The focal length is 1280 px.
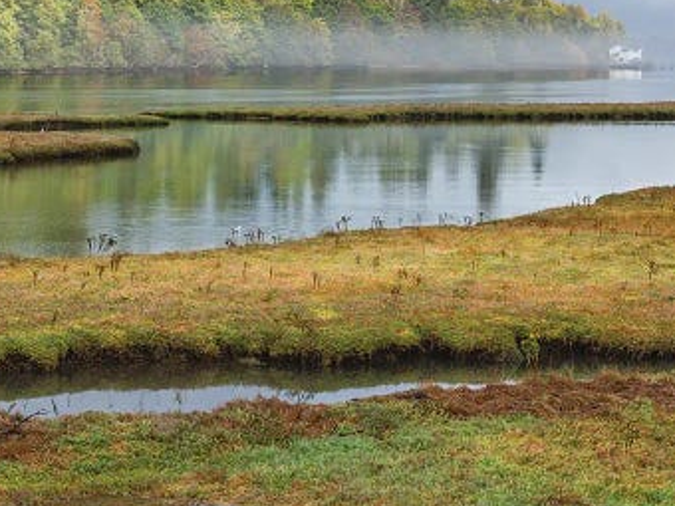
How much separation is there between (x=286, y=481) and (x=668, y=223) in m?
39.0

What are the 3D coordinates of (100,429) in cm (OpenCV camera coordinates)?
(-482, 360, 2598)

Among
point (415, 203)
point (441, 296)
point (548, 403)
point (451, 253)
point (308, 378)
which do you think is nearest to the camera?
point (548, 403)

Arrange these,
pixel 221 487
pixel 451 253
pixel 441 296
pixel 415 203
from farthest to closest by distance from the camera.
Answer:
pixel 415 203 → pixel 451 253 → pixel 441 296 → pixel 221 487

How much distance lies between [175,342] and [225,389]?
2.87 metres

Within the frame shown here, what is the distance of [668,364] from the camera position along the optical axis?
36349 mm

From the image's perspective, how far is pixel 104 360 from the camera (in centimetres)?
3447

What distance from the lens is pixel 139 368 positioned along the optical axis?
3434cm

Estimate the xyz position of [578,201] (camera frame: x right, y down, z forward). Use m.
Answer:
(13.86, -3.04, 75.77)

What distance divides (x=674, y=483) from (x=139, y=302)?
20.2 meters

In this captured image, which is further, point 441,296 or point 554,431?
point 441,296

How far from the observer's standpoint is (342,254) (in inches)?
1951

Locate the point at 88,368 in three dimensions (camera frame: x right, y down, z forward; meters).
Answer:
(-6.67, 3.09, 34.10)

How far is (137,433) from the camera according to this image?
84.9 ft

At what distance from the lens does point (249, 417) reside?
26864mm

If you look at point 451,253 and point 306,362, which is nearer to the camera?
point 306,362

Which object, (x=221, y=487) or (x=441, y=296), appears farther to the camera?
(x=441, y=296)

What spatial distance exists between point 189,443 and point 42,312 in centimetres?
1325

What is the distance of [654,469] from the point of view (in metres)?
23.5

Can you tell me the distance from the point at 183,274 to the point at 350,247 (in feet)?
31.4

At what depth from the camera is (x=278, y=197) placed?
7517 cm

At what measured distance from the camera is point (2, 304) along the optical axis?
3810 cm

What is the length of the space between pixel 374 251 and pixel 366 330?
14235 mm
